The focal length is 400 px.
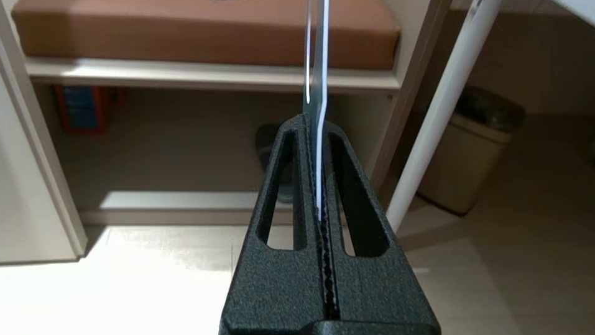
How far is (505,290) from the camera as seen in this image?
39.51 inches

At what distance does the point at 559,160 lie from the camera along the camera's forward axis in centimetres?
138.4

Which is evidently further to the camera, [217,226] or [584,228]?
[584,228]

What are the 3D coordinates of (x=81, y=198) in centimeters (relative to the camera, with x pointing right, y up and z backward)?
(-52.7, -7.6, -93.9)

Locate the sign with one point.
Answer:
(319, 19)

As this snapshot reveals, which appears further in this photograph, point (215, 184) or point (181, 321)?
point (215, 184)

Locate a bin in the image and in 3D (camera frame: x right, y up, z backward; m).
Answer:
(462, 150), at (0.412, 0.043, -1.032)

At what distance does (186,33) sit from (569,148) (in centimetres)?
137.0

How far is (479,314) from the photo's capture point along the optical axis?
37.27 inches

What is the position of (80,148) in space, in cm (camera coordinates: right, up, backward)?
(-59.0, 5.2, -104.4)

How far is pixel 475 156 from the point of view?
102.0cm

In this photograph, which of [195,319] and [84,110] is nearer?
[195,319]

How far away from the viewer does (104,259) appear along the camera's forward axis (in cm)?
89.7

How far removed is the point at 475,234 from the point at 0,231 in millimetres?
1130

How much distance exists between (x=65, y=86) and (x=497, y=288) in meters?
1.179

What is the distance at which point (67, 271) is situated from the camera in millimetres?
863

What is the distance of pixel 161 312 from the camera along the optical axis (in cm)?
83.5

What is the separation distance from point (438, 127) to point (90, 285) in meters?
0.784

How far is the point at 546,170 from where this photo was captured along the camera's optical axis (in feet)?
4.391
